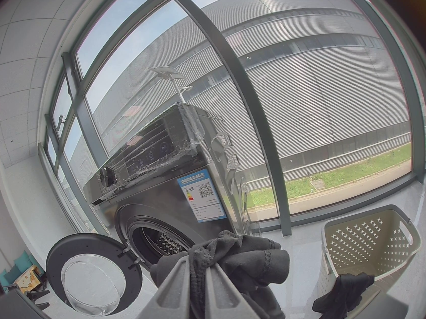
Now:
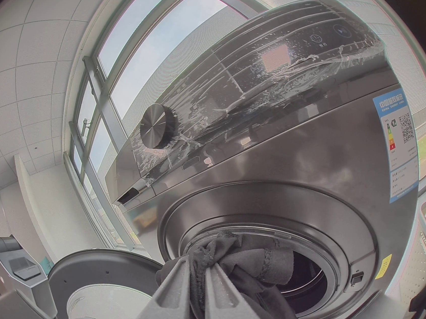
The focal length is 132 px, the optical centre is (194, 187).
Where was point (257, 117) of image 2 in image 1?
[135, 184]
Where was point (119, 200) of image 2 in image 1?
[93, 203]
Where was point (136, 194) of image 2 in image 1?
[102, 202]
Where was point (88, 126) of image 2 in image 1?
[63, 121]
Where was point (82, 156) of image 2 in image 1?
[56, 149]
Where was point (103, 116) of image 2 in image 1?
[77, 115]
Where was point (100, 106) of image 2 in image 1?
[76, 105]
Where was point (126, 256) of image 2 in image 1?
[97, 236]
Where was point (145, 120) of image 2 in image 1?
[101, 173]
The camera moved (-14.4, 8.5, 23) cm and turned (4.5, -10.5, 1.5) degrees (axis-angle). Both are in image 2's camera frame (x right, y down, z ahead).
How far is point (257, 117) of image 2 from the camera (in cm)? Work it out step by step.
Match in image 1: (135, 184)
Lens distortion: too large to triangulate
Depth: about 10.4 cm
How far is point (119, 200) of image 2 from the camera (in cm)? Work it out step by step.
Match in image 1: (93, 203)
Lens distortion: too large to triangulate
Depth: about 31.6 cm
